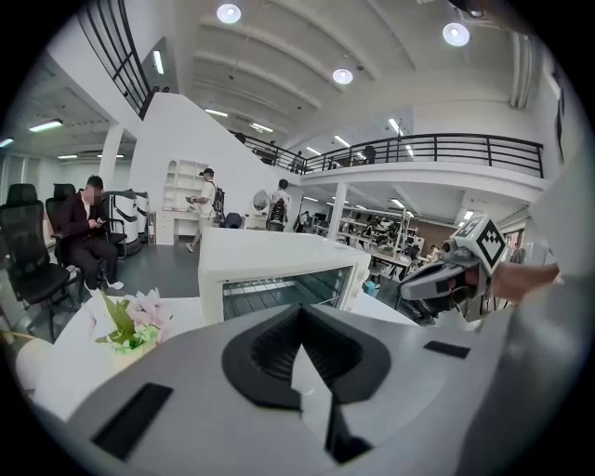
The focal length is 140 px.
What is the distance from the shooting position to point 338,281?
0.39 metres

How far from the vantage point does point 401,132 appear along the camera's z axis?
3.49m

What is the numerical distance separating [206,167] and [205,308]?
12.165 feet

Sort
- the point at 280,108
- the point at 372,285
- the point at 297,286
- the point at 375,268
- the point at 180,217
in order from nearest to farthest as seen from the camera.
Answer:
the point at 297,286 → the point at 372,285 → the point at 375,268 → the point at 180,217 → the point at 280,108

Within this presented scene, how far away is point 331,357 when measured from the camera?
0.07 metres

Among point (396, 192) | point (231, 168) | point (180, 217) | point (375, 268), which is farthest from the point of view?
point (396, 192)

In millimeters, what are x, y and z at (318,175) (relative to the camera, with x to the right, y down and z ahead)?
(755, -2249, 4758)

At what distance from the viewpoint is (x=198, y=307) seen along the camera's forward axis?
38.2 centimetres

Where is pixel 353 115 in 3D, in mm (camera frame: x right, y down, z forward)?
(2004, -4351, 3857)

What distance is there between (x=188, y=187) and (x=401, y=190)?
5523mm

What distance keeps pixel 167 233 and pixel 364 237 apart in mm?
4938

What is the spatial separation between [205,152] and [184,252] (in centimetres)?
232.0

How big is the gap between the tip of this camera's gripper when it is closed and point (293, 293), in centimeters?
39.9

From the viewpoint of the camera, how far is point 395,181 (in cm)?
281.7

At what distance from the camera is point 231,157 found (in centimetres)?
307.7

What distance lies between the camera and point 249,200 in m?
3.68

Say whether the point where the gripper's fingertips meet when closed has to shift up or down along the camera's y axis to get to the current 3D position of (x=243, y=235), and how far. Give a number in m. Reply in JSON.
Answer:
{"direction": "up", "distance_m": 0.059}

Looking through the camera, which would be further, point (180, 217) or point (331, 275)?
point (180, 217)

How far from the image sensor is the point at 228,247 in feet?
0.79

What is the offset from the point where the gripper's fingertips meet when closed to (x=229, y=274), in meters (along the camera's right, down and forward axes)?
(-0.097, -0.005, 0.061)

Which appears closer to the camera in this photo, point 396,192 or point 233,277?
point 233,277

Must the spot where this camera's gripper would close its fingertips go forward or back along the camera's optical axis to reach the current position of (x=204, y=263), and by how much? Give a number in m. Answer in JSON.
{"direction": "forward", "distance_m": 0.055}

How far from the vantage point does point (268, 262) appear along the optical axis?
215 mm

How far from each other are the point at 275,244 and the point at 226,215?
11.665 feet

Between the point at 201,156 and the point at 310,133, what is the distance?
14.437ft

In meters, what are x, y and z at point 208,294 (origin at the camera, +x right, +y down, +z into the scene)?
(-0.116, 0.074, 0.159)

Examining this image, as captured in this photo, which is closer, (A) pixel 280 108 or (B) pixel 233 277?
(B) pixel 233 277
